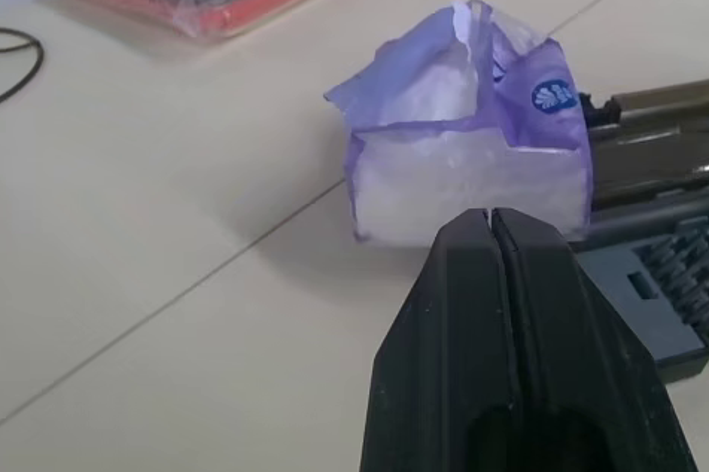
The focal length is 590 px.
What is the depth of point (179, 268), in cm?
26.6
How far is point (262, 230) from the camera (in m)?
0.283
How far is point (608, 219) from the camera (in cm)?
25.1
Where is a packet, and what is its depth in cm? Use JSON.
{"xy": [466, 134], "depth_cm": 21.7}
